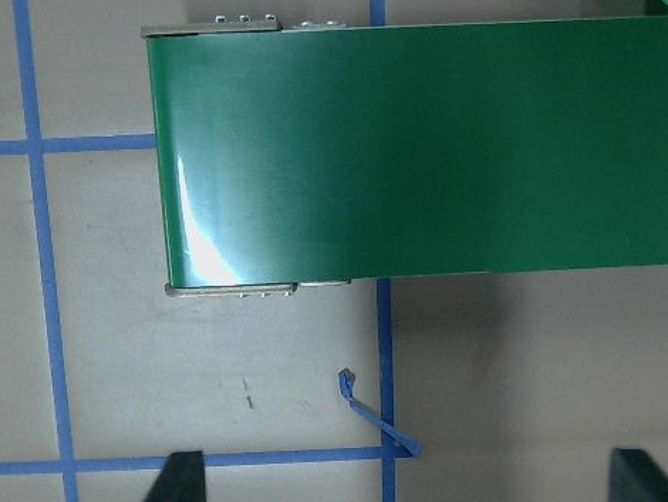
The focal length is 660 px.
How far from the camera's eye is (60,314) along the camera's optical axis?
1.594 ft

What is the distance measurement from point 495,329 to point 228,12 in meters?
0.294

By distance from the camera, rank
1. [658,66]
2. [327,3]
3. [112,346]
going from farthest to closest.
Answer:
[112,346]
[327,3]
[658,66]

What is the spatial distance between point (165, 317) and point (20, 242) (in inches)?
4.50

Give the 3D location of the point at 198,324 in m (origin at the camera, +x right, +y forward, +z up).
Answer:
(-0.098, 0.486, -0.053)

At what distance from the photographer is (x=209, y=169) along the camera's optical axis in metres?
0.391

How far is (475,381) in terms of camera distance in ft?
1.611

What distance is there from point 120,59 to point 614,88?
1.054 feet

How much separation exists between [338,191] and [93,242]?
7.69 inches

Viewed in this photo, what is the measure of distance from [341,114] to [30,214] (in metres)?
0.242

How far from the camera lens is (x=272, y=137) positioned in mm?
386

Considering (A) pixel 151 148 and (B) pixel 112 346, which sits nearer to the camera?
(A) pixel 151 148

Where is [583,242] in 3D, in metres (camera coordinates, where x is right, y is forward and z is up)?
(0.152, 0.394, 0.005)

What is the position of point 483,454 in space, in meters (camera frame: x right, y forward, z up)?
(0.114, 0.503, -0.154)

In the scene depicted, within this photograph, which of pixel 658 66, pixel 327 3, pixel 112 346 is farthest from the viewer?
pixel 112 346

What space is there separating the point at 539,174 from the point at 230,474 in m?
0.318

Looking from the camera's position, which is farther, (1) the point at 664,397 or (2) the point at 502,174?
(1) the point at 664,397

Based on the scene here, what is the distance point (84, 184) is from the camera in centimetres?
46.6

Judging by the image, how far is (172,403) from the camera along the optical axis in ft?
1.636

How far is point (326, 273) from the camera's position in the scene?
0.400 metres

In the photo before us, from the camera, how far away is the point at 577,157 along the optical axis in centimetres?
38.4

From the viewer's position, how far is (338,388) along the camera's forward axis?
49.4 cm

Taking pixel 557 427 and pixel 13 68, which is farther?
pixel 557 427
